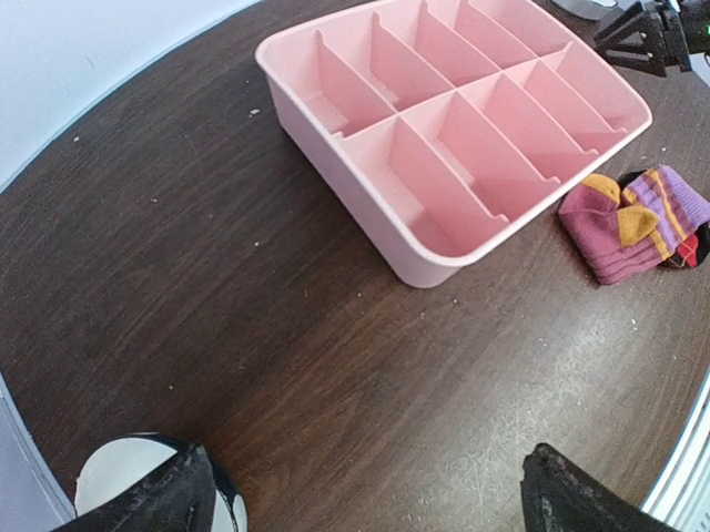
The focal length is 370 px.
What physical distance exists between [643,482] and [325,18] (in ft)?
1.63

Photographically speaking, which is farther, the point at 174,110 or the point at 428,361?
the point at 174,110

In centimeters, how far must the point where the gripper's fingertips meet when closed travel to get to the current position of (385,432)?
16.8

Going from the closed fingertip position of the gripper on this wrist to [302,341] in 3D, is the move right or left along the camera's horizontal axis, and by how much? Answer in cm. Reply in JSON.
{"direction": "left", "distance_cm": 4.7}

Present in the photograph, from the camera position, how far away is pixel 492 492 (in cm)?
23.9

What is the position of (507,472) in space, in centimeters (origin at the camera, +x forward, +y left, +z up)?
(24.4, -10.9, -14.9)

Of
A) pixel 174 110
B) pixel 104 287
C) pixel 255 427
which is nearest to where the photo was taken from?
pixel 255 427

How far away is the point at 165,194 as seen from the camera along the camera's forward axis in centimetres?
29.7

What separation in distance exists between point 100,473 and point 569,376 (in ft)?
1.15

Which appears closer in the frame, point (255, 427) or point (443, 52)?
point (255, 427)

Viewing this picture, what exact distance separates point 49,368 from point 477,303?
37.4cm

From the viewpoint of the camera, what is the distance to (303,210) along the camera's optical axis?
29.9cm

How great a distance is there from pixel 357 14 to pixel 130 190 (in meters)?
0.26

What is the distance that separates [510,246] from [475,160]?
7.9 cm

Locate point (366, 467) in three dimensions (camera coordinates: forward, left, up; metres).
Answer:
(0.242, -0.001, -0.134)

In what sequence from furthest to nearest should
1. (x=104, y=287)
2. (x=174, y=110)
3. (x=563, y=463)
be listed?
(x=174, y=110) → (x=104, y=287) → (x=563, y=463)

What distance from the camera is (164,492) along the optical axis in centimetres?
6.7

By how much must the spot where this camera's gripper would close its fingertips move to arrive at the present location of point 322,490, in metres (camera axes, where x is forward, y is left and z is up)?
(0.141, 0.031, -0.098)

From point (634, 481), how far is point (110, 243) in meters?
0.52

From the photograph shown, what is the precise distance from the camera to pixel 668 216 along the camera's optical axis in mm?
305

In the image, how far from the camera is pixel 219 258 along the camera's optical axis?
28.2 cm

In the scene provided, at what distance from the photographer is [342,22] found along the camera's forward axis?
0.877 ft

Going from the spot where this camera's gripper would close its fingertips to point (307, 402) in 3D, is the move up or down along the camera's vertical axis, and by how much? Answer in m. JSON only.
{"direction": "down", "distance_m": 0.036}

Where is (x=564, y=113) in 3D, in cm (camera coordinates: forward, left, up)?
(27.5, -17.5, 14.4)

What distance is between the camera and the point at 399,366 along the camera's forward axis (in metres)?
0.27

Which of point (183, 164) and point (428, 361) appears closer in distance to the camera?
point (428, 361)

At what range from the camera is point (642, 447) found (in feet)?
0.83
